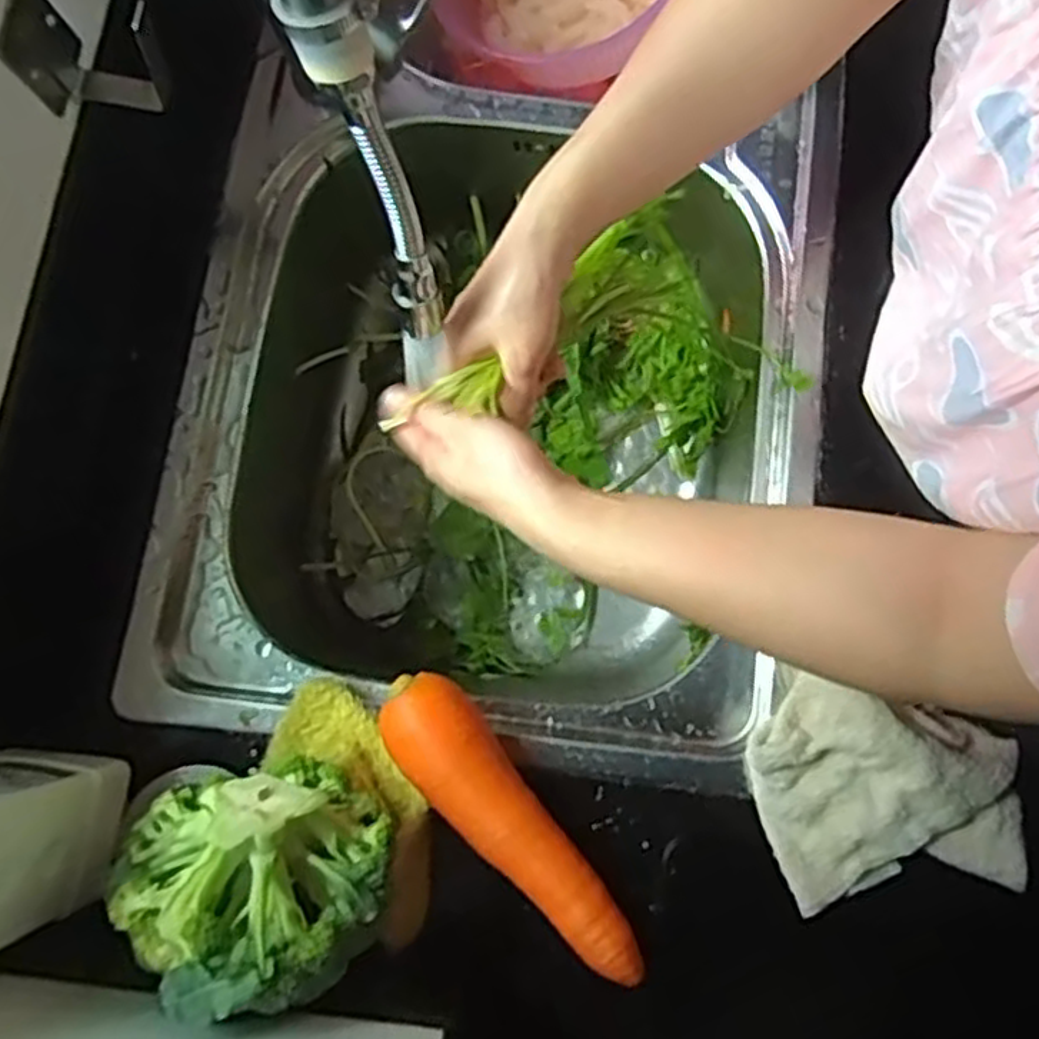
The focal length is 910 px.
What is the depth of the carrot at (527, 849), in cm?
51.0
